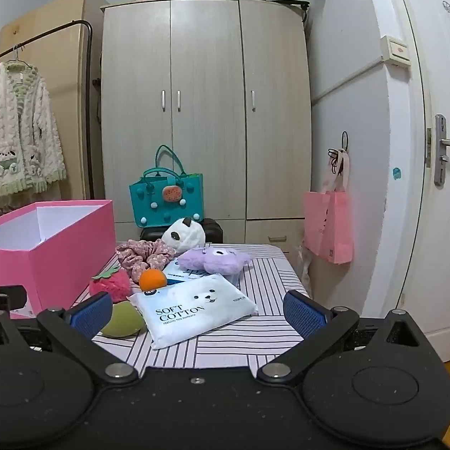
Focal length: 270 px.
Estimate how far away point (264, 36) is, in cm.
104.5
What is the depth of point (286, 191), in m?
1.299
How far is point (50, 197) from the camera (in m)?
1.304
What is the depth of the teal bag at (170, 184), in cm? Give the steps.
Actual size ≈ 31.1 cm
Endpoints: (129, 188), (202, 181)
Size in pixels = √((202 − 129)² + (188 − 181)²) = 73 px
Distance = focal length × actual size / size in pixels = 270 × 31.1 / 73 = 115.0 cm
